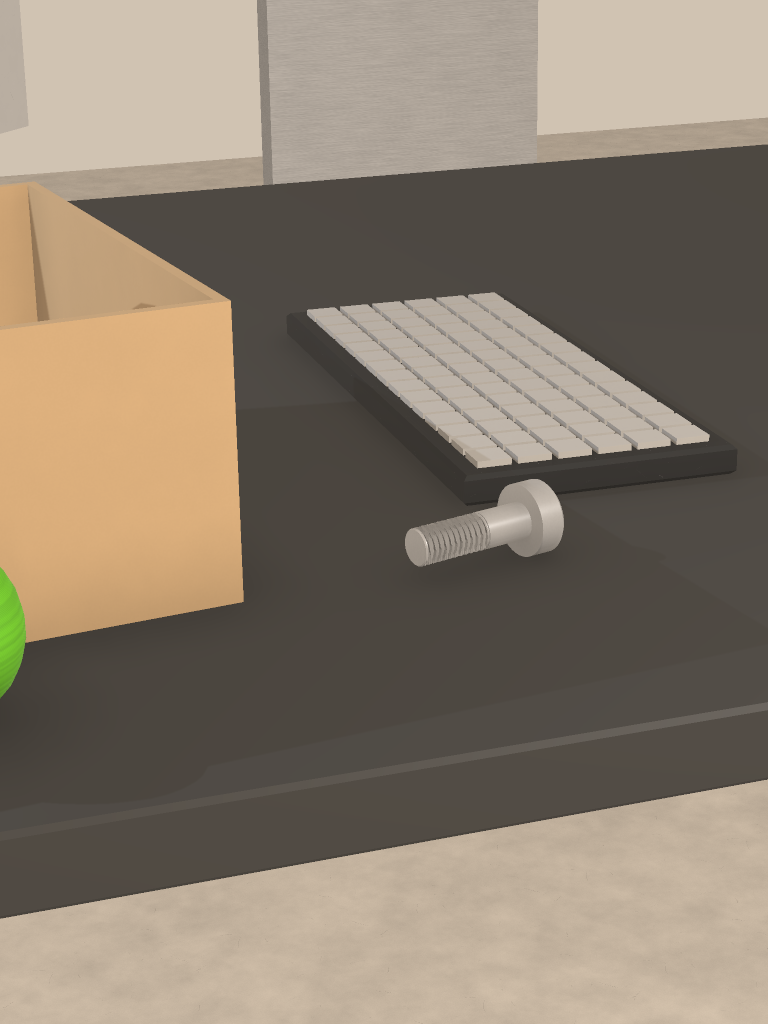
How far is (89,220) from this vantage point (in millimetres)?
910

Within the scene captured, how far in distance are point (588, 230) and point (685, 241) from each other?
0.236 ft

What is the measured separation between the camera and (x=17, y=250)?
997mm

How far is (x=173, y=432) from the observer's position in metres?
0.780

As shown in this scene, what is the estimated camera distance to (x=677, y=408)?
104.2 cm

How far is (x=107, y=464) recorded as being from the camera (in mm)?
772

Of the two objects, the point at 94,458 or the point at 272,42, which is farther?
the point at 272,42

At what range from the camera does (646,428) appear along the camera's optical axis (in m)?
0.957

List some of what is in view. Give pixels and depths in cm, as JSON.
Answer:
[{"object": "bolt", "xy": [509, 523], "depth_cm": 83.9}]

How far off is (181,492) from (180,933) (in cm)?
116.6

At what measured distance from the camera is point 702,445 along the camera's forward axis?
942 millimetres

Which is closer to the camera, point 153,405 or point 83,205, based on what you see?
point 153,405

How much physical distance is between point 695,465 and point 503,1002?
37.03 inches

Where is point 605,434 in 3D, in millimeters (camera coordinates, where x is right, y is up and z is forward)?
(101, 35, 952)

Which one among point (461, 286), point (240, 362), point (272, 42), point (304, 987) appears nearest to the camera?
point (240, 362)

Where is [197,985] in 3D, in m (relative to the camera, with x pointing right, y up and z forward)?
(-0.160, -0.407, 1.804)

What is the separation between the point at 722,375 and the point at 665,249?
29.3 cm

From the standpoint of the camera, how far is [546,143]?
559.5 cm
